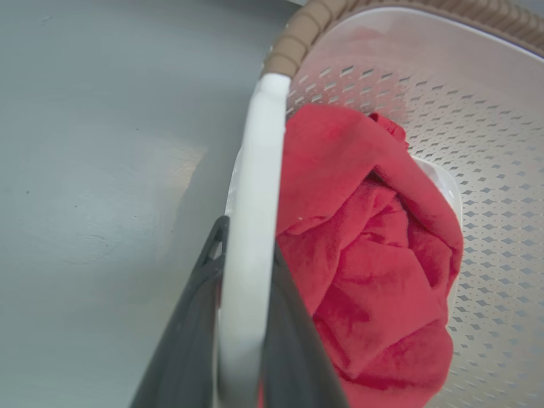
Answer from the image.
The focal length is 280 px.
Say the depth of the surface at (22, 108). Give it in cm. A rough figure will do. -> 17 centimetres.
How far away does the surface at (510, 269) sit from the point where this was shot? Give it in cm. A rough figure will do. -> 25 centimetres.
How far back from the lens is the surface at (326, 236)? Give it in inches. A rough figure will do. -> 5 inches.
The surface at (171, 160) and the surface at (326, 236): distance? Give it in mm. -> 139 millimetres.
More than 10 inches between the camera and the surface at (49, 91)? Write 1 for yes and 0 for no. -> 0
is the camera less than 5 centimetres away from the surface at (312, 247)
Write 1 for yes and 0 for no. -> 0
